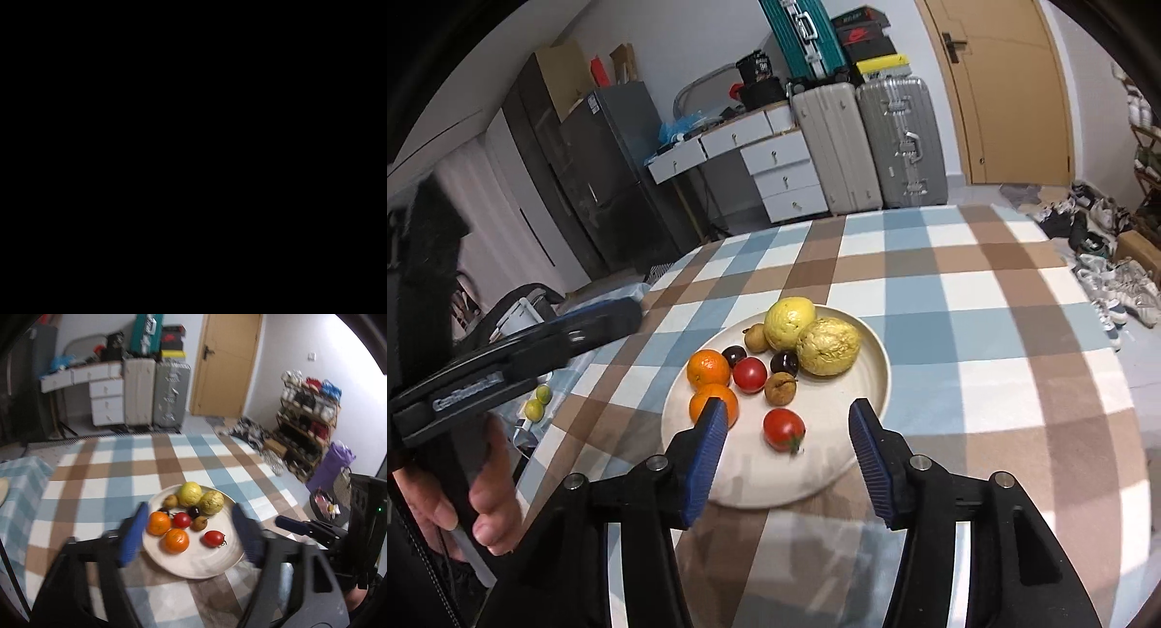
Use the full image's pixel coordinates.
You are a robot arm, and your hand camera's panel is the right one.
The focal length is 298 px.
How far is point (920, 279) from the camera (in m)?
0.346
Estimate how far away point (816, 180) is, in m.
1.664
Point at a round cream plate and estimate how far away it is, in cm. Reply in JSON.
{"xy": [871, 387], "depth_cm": 25.0}
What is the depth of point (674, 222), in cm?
235.8
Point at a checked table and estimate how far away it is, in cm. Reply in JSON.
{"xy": [992, 300], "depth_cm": 27.8}
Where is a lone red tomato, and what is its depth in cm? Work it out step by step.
Location: (784, 429)
Edges: (762, 423), (804, 438)
Span in pixels = √((804 − 762)² + (438 − 423)²) = 45 px
Actual span ≈ 3.6 cm
Distance from the camera = focal length × actual span / span in pixels = 298 × 3.6 / 45 = 23.8 cm
